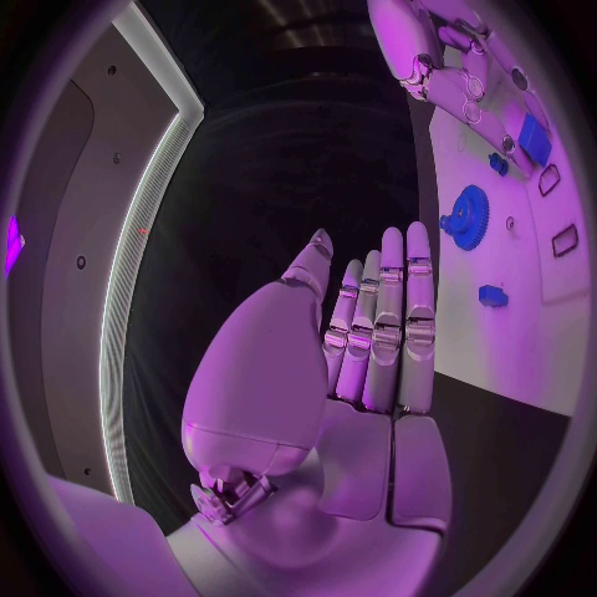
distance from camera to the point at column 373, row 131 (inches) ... 21.8
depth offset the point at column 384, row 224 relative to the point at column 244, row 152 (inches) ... -9.8
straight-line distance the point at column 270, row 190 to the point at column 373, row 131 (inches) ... 19.8
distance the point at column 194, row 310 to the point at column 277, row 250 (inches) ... 17.8
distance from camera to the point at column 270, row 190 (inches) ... 25.6
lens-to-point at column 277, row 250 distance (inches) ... 23.6
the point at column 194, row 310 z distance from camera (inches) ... 27.0
